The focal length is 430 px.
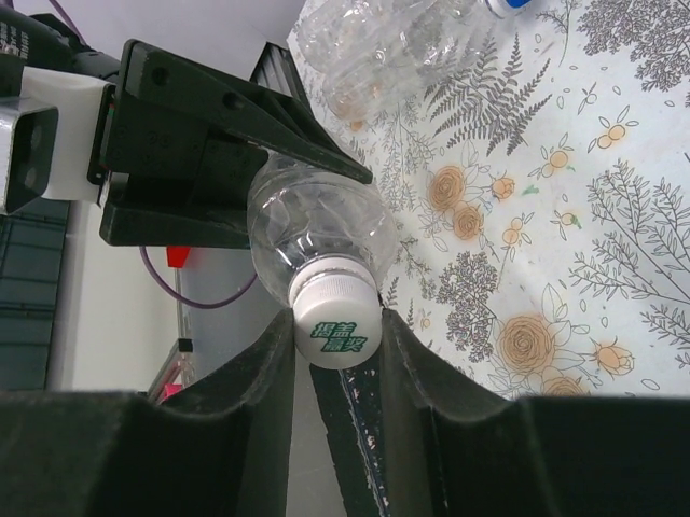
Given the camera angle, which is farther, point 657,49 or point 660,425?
point 657,49

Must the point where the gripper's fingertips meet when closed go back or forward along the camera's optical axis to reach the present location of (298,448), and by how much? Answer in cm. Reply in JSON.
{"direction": "back", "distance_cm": 4.9}

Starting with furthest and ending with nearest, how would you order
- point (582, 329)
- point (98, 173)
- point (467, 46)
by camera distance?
point (467, 46) → point (582, 329) → point (98, 173)

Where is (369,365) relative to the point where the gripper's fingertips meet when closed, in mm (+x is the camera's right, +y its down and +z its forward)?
(25, 82, 268)

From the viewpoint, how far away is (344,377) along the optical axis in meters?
0.441

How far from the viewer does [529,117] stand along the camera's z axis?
1.010ft

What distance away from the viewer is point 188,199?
244 mm

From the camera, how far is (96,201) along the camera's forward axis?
218 mm

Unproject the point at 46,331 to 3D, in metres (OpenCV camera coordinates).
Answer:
(-1.920, 0.437, 2.695)

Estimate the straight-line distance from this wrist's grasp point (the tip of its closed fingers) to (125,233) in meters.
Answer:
0.127

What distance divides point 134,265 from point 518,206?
294.6 cm

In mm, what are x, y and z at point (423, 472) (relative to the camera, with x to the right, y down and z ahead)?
(11, 29, 59)

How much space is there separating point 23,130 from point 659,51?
0.327 meters

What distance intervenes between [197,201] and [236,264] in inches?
19.24

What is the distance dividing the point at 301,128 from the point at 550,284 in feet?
0.620

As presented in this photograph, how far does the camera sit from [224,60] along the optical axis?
745 millimetres

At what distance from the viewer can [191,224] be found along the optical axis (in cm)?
22.2

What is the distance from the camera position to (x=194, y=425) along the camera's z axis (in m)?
0.043

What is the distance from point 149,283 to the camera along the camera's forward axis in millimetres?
2772

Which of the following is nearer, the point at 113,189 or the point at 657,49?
the point at 113,189

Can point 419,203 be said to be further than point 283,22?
No

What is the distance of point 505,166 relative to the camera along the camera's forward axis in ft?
1.049

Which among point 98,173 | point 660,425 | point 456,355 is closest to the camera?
point 660,425

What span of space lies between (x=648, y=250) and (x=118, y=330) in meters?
2.863

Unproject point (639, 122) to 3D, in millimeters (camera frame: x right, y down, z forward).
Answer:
(175, -84, 248)

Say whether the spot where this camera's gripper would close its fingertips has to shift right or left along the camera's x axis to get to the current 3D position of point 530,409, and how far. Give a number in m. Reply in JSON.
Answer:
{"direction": "right", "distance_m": 0.016}

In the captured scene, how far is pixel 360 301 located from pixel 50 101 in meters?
0.163
